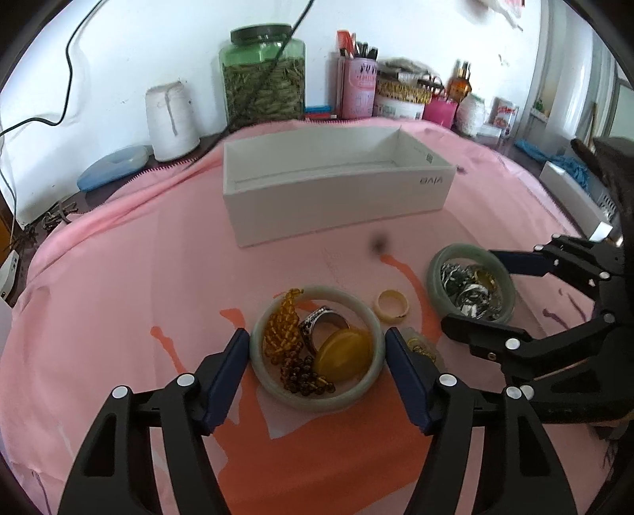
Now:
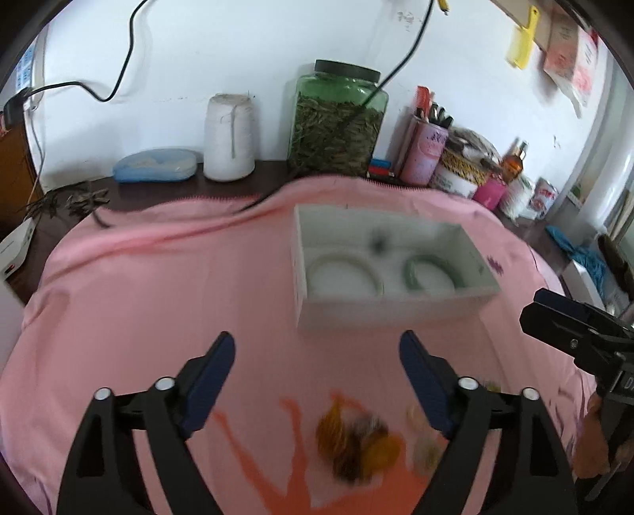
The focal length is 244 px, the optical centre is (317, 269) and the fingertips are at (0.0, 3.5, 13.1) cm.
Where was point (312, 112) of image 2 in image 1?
[236, 75]
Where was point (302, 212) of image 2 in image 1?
[229, 146]
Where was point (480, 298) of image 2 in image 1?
[433, 181]
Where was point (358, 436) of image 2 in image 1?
[310, 332]
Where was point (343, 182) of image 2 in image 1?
[277, 124]
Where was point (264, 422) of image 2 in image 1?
[208, 337]
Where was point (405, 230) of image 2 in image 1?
[344, 142]
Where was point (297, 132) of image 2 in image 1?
[229, 97]
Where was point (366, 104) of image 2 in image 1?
[282, 53]
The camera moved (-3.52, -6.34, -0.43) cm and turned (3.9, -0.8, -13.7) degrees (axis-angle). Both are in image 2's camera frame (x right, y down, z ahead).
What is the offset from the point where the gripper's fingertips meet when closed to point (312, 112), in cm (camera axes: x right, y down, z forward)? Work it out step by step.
Same point in image 1: (236, 75)
Lens distortion: too large to triangulate
Depth ≈ 25.5 cm
Right of the camera ≈ -0.6 cm
Down from the camera ≈ -19.3 cm
Offset = (right, down, depth) - fingertips = (-0.6, -19.3, 25.5) - (0.0, 3.5, 13.1) = (-0.6, -22.8, 12.4) cm
If I closed now, would that point be between the fingertips? no
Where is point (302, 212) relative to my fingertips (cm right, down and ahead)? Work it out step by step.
Same point in image 1: (229, 146)
Lens distortion: too large to triangulate
Depth ≈ 20.5 cm
Right of the camera = (x - centre x) * depth / focal length = (302 - 317) * 20.5 / 244 = -1.3 cm
Down from the camera = (y - centre y) * depth / focal length = (212 - 269) * 20.5 / 244 = -4.8 cm
Offset = (right, down, depth) - fingertips = (-1.3, -4.8, 20.5) - (0.0, 3.5, 13.1) = (-1.3, -8.3, 7.4) cm
If I closed now, would that point be between the fingertips? no
